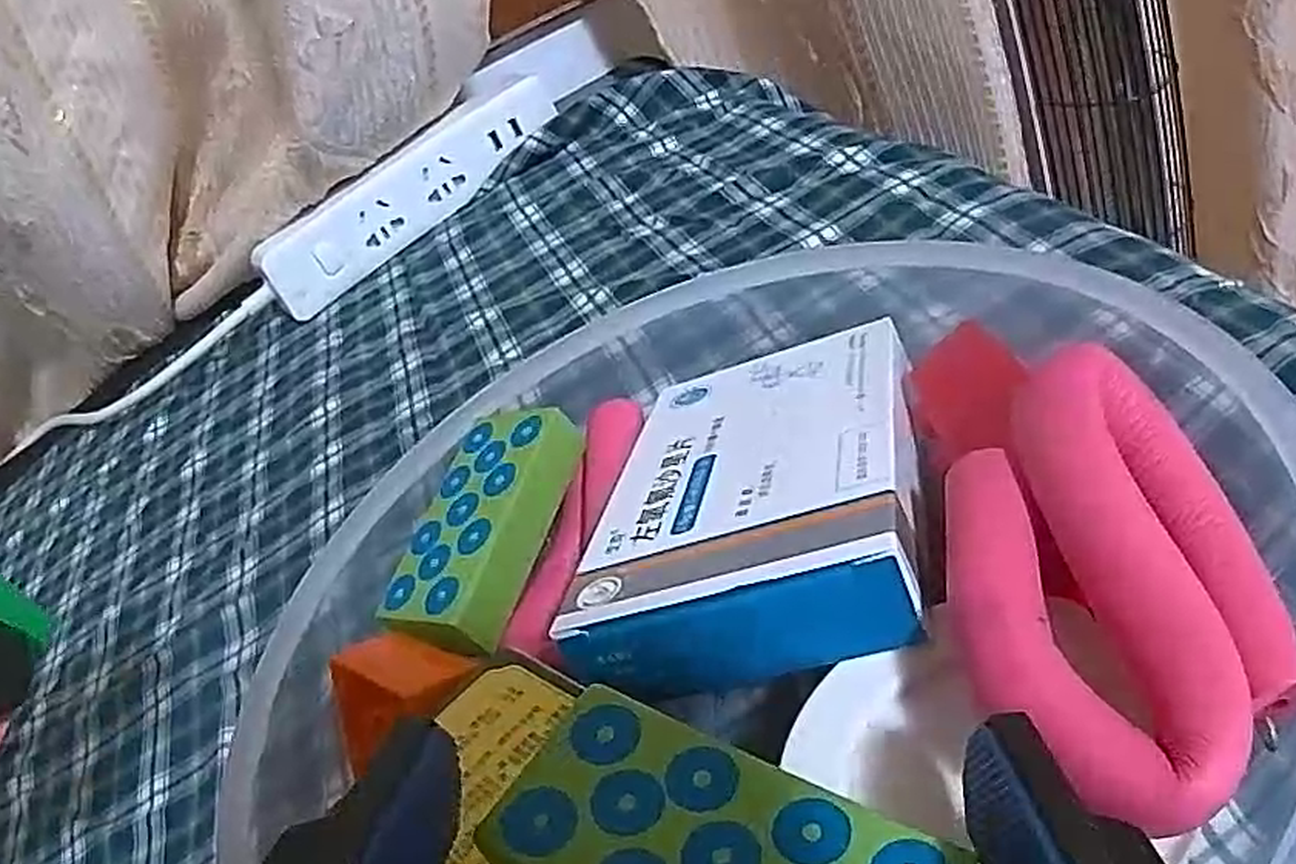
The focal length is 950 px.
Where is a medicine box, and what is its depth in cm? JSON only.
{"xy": [751, 549], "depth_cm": 15.9}
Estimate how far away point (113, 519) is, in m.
0.387
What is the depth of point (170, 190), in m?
0.473
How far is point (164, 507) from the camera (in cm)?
37.0
